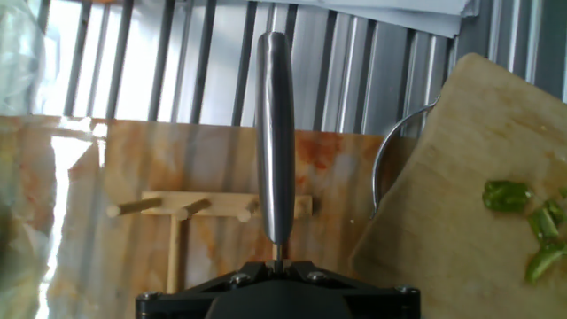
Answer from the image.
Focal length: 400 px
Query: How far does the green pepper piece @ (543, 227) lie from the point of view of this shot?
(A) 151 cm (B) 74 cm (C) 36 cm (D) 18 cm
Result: C
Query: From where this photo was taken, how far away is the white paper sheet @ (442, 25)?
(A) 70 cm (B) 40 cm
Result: B
